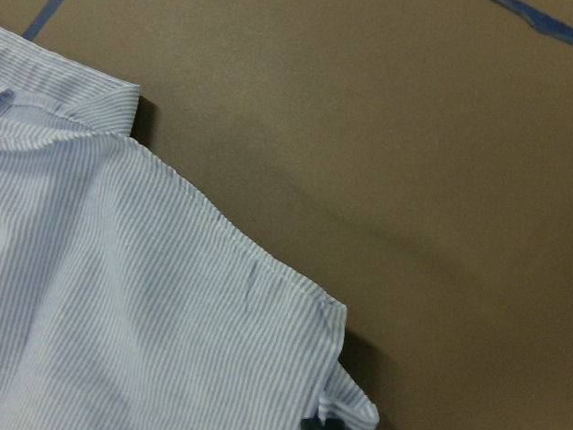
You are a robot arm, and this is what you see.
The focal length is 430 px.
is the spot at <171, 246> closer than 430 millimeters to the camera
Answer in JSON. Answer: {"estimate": true}
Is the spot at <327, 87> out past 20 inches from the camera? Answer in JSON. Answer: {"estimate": false}
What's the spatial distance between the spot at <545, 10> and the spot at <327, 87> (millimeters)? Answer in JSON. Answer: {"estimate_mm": 108}
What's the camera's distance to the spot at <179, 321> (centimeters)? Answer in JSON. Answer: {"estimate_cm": 19.2}
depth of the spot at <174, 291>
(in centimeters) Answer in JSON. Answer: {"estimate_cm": 19.6}
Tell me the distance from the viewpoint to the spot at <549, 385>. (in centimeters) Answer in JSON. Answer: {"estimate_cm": 17.4}
